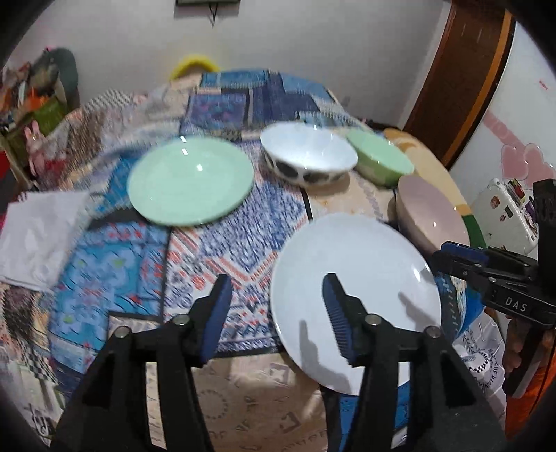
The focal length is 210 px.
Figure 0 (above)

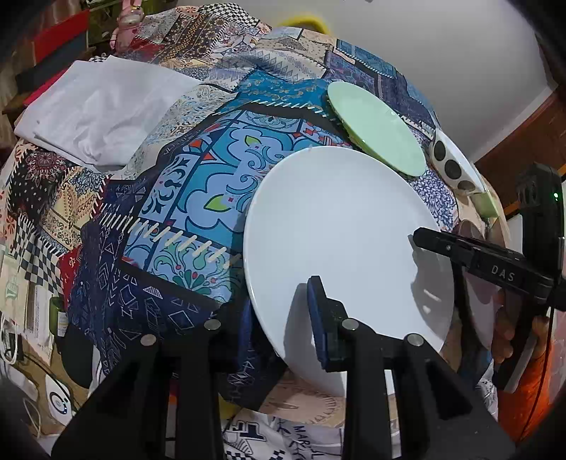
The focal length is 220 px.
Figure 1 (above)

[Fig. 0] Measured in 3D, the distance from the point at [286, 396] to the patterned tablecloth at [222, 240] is 17.5 centimeters.
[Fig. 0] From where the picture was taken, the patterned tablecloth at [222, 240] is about 23.5 centimeters away.
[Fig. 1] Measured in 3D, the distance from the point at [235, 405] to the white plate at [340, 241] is 15.7 centimeters.
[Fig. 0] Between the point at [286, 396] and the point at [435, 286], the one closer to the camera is the point at [286, 396].
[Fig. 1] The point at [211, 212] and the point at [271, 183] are 4.5 centimeters apart.
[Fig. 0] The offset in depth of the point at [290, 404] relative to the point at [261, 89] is -49.7 centimeters.
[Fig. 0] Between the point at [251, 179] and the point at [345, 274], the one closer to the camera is the point at [345, 274].
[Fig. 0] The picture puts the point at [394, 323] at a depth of 18.1 centimeters.
